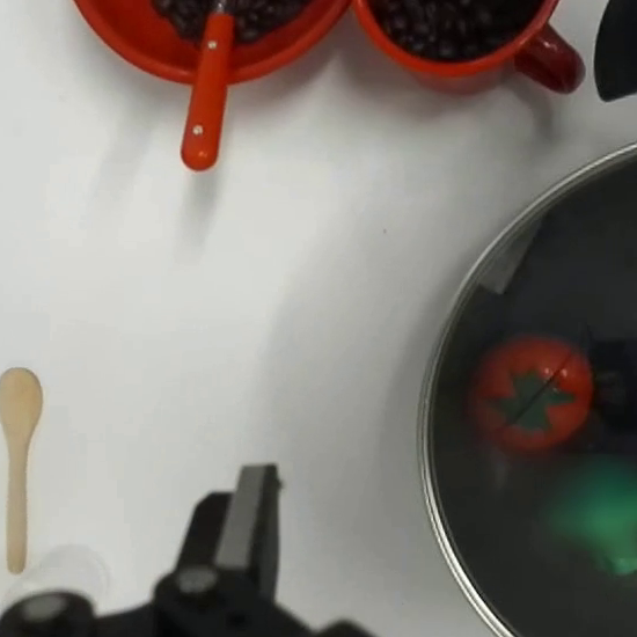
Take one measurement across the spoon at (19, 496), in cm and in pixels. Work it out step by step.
Physical span ≈ 13.0 cm
Endpoints: (19, 368), (19, 572)
Apparent span = 572 - 368 = 204 px
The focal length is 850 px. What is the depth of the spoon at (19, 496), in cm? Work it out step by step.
Depth = focal length · physical span / apparent span = 850 · 13.0 / 204 = 54.2 cm
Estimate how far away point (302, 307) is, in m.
0.472
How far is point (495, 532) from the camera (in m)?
0.408
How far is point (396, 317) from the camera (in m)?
0.462
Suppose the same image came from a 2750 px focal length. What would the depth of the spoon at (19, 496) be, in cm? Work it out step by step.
Depth = focal length · physical span / apparent span = 2750 · 13.0 / 204 = 175.2 cm
